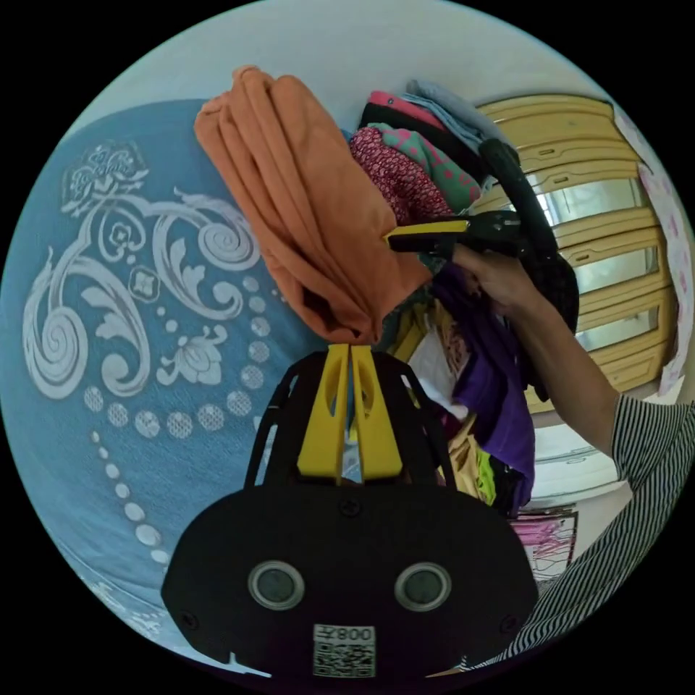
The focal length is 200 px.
Along the viewing direction, how far away is the spot at (360,519)?
A. 4.4 cm
B. 38.4 cm
C. 9.0 cm
D. 18.6 cm
A. 4.4 cm
